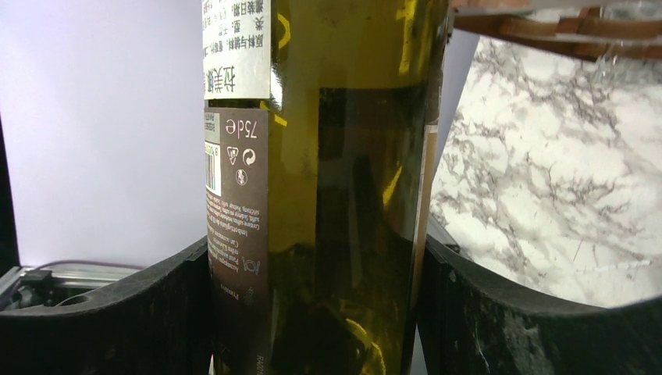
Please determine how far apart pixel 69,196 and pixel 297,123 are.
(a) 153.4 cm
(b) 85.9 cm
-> b
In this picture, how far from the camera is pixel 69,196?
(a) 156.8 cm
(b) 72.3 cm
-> b
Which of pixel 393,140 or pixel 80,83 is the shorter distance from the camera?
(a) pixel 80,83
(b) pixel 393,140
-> b
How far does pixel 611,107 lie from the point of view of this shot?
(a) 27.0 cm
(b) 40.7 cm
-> b
